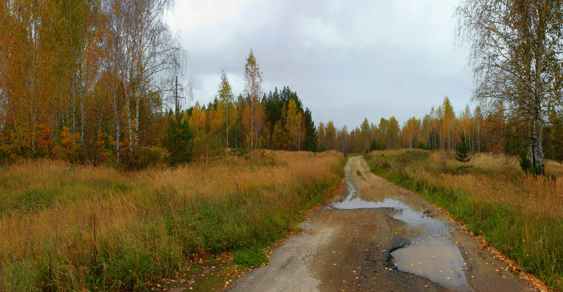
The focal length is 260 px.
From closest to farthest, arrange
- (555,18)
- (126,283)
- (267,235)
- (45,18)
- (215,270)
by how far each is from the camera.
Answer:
(126,283) → (215,270) → (267,235) → (555,18) → (45,18)

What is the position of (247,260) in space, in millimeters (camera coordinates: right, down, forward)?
(-641, 2187, 5039)

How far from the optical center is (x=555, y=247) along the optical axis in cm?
464

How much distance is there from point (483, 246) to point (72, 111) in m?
26.3

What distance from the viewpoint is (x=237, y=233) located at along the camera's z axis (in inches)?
231

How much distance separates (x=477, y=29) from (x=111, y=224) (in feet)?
48.8

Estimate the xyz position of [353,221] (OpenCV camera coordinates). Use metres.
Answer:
(2.23, 2.34, 8.19)

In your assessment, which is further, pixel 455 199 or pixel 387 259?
pixel 455 199

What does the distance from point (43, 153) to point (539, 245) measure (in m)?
21.1

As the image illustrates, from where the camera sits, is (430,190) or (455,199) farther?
(430,190)

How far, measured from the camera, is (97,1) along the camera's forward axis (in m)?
19.0

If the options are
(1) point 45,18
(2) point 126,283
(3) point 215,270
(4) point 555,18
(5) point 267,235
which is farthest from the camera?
(1) point 45,18

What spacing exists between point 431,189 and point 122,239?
41.8 feet

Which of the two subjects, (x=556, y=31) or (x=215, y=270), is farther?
(x=556, y=31)

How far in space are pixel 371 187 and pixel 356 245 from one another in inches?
394

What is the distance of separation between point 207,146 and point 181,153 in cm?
270

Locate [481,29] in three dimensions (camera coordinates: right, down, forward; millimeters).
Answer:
(8599, -4985, 11328)

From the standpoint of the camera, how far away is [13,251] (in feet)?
13.1

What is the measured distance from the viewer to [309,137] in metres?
54.3

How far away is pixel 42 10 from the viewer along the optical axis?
16469 mm

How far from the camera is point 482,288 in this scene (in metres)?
4.07

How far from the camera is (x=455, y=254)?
5.45 m

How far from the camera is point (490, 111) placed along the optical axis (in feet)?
36.8
